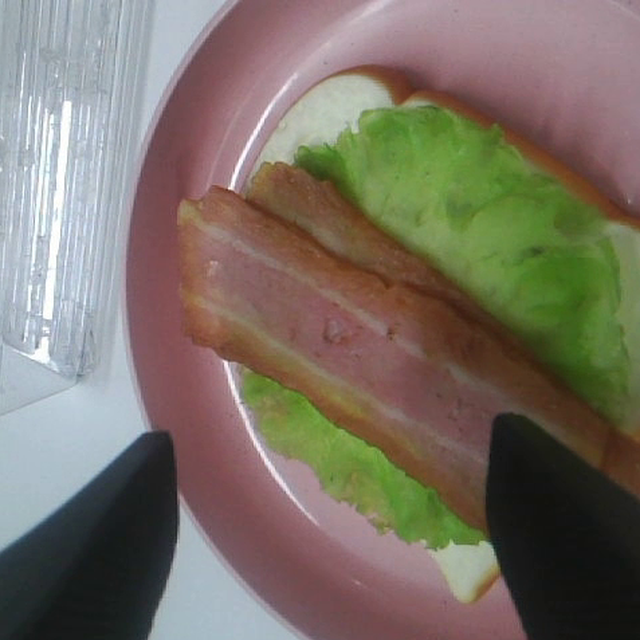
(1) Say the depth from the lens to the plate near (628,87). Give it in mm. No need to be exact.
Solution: Approximately 160 millimeters
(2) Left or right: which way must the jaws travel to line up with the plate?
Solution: Right
